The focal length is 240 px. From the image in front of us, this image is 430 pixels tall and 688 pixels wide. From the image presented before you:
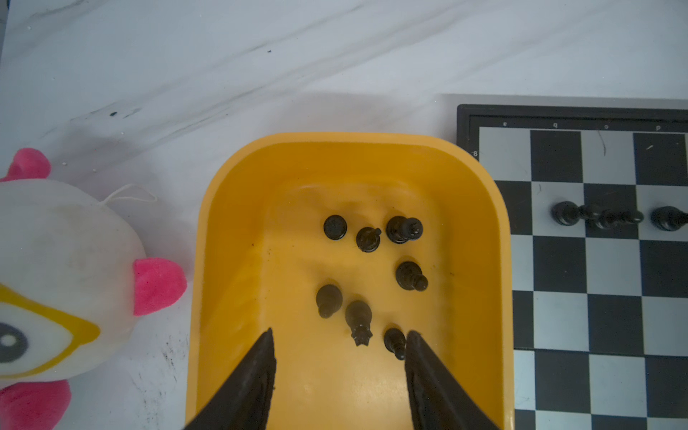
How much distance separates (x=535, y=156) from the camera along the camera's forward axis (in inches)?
6.74

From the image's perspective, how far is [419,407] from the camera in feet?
0.261

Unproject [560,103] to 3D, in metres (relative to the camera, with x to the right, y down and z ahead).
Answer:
(0.177, -0.079, 0.194)

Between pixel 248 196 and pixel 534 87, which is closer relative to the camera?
pixel 248 196

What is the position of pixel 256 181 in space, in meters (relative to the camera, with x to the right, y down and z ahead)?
(-0.054, -0.017, 0.154)

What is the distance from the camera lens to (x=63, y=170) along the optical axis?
0.201 metres

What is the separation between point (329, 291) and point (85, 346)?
146 millimetres

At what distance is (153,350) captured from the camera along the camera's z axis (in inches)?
7.42

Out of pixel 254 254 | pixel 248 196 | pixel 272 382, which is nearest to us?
pixel 272 382

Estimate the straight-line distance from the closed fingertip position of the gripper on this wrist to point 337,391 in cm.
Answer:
11.4

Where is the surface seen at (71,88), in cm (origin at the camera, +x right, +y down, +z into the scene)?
(-23.2, -9.7, 20.7)

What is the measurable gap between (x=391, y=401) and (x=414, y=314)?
61 millimetres

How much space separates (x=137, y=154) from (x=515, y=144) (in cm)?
29.5

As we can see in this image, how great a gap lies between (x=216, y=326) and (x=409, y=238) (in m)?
0.123

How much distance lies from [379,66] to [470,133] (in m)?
0.089

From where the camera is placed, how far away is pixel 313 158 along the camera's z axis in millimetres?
150

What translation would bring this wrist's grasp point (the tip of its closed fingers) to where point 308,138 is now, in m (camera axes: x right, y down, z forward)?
(-0.017, -0.087, 0.036)

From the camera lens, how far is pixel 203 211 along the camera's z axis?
0.421ft

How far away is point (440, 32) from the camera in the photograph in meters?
0.201

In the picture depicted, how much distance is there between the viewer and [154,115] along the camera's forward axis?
203 millimetres

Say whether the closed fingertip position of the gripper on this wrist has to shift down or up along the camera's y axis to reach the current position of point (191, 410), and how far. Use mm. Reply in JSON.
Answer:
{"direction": "down", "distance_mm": 45}

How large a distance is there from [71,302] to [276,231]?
0.117 m

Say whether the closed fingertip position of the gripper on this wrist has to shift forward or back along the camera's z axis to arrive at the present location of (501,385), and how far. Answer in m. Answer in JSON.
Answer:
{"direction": "forward", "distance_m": 0.026}

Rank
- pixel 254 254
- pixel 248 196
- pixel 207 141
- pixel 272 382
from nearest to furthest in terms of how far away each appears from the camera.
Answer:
pixel 272 382 → pixel 248 196 → pixel 254 254 → pixel 207 141

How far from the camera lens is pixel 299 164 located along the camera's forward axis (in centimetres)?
15.9

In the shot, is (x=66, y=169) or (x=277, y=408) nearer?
(x=277, y=408)
